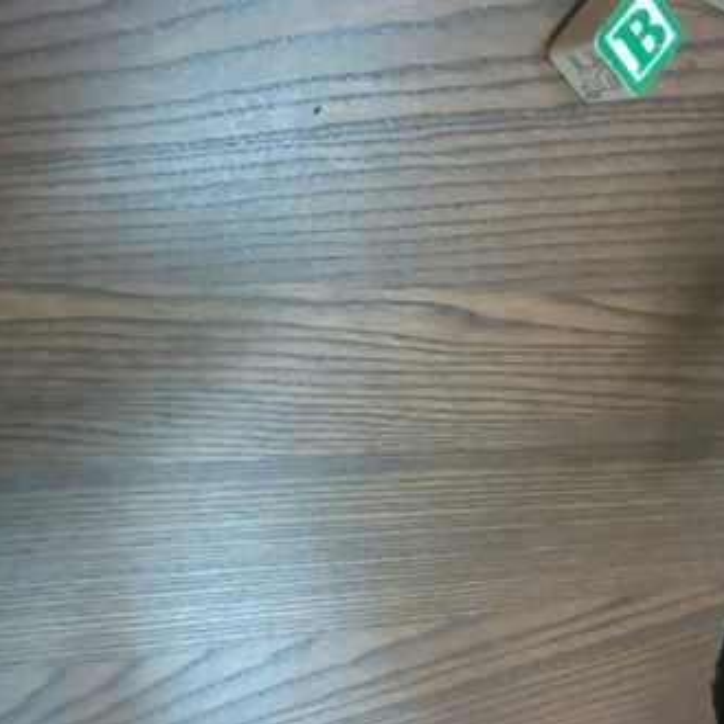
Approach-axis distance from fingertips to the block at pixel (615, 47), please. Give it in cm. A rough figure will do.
22
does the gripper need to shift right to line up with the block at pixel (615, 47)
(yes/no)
yes
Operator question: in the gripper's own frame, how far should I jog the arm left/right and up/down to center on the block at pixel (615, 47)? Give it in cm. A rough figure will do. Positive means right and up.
10, 7
